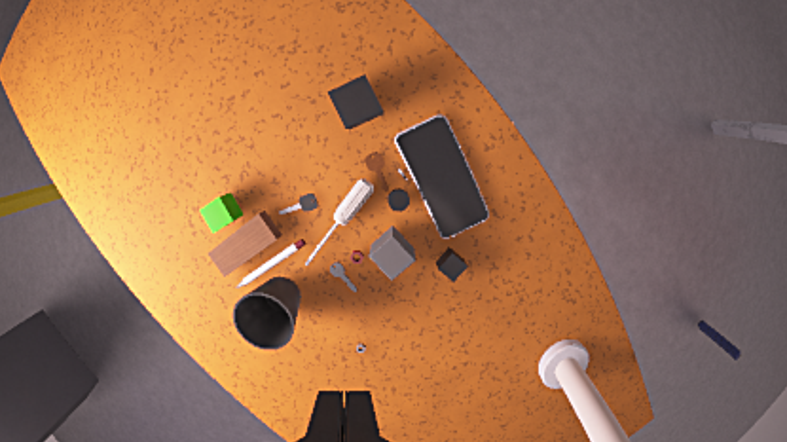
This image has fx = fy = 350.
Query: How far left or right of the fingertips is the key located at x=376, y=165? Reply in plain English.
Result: Close to 0.033 meters to the right.
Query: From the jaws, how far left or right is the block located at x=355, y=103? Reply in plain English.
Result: Just about 0.007 meters to the right.
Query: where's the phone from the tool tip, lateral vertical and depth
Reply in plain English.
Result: You'd move 0.116 meters to the right, 0.087 meters up and 0.322 meters forward.
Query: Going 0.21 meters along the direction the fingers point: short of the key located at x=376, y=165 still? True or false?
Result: True
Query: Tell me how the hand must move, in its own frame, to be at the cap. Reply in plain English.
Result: 0.061 meters to the right, 0.054 meters up and 0.321 meters forward in the gripper frame.
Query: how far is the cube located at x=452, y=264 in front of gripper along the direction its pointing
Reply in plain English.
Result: About 0.311 meters along the axis.
